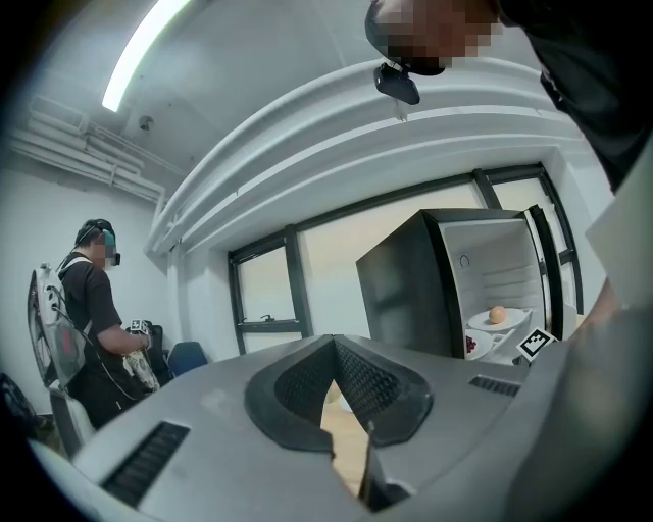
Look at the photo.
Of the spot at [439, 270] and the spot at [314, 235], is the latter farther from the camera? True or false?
True.
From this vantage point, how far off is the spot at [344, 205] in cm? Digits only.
120.1
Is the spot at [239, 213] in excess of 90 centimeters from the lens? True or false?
True.
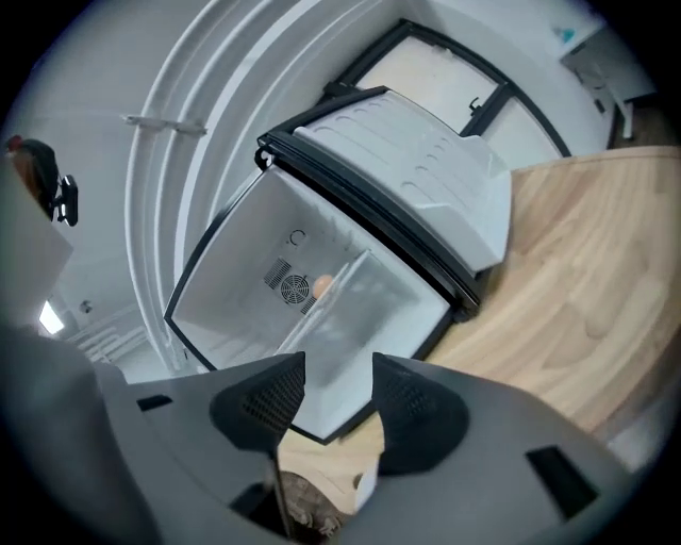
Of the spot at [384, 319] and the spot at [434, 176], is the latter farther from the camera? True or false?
False.
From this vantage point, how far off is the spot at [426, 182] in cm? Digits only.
23.6
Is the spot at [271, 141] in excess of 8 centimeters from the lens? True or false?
True.
